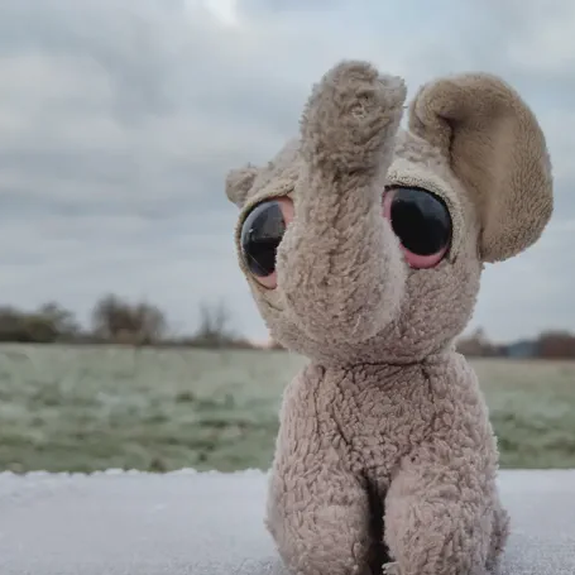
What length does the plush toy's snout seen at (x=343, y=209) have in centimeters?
Around 7.1 centimeters
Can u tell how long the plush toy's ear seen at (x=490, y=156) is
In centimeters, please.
Around 5.8 centimeters
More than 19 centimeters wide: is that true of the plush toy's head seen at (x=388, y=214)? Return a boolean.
False
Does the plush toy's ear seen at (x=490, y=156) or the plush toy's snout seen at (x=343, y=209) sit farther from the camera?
The plush toy's ear
